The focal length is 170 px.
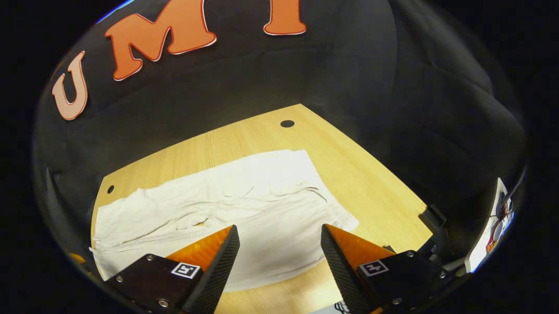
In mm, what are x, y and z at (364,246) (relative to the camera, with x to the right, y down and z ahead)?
(61, 72, 92)

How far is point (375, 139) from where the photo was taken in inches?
33.73

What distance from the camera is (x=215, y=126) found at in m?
0.647

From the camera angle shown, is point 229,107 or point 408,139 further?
point 408,139

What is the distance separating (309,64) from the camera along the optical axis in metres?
0.586

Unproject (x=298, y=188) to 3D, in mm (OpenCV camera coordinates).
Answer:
(44, 85, 386)

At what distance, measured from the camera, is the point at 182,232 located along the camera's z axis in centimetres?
30.0

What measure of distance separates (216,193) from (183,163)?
0.723 ft

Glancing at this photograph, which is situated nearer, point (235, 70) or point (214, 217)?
point (214, 217)

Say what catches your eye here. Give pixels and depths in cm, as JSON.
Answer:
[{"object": "pale wooden tabletop", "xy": [358, 184], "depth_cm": 39.1}, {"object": "white cloth trousers", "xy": [234, 210], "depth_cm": 35.1}]

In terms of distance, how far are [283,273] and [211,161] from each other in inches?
16.38

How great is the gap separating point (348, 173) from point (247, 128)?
1.384 feet

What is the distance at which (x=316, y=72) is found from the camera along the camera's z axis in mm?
634

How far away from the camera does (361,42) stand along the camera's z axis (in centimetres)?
55.5

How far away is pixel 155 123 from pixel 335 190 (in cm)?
65.5

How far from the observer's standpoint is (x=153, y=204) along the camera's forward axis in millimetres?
367

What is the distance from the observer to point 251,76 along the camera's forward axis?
0.539 meters

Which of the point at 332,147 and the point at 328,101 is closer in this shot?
the point at 332,147
